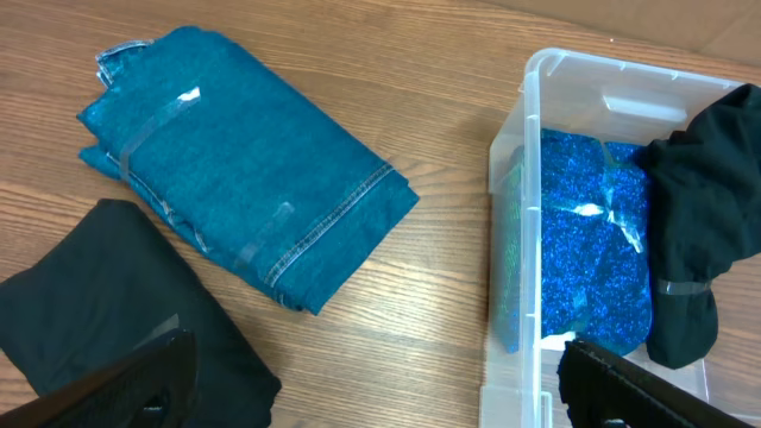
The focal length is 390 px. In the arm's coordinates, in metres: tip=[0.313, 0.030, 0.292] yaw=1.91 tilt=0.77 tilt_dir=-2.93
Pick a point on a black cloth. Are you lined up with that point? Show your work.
Black cloth: pixel (702, 165)
Going straight down, the gripper lands at: (343, 340)
Gap right in the image ≈ 0.319 m
Gap up in the image ≈ 0.153 m
Image right, in the arm's axes = (cos(yaw), sin(yaw)) = (cos(1.91), sin(1.91)) = (-0.333, 0.943)
Image up, in the arm's axes = (-sin(yaw), cos(yaw)) = (-0.943, -0.333)
Move = gap right · image right + gap up · image up = 0.319 · (-0.333, 0.943) + 0.153 · (-0.943, -0.333) = (-0.251, 0.250) m
Goal = tip + move = (0.313, 0.030) + (-0.251, 0.250) = (0.062, 0.280) m
Distance to move = √((-0.251)² + 0.250²) = 0.354 m
Lined up (within 0.02 m)? 0.354 ≥ 0.02, so no
